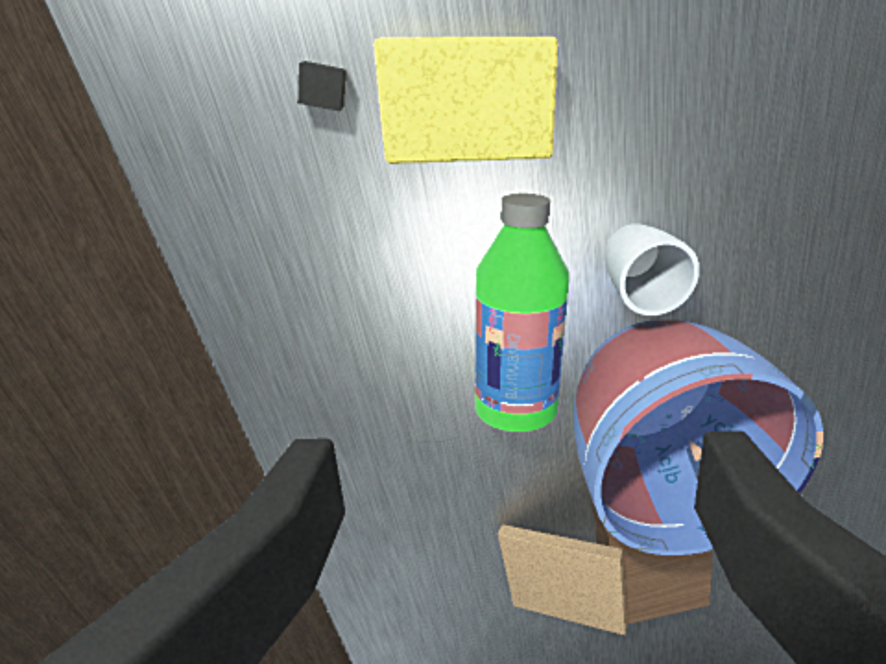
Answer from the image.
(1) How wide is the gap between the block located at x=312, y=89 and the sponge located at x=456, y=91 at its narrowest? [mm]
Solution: 19
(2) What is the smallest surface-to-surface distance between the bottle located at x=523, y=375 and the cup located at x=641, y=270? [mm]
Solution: 29
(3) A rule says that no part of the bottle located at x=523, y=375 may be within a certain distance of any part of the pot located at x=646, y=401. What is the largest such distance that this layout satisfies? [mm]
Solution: 13
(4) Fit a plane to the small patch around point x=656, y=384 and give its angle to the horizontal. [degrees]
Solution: 89
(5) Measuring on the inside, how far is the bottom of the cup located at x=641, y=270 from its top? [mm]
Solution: 46
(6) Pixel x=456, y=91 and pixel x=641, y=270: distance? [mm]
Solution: 182
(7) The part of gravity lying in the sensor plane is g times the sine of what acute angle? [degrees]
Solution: 29
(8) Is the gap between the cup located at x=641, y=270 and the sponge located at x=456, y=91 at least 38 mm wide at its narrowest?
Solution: yep
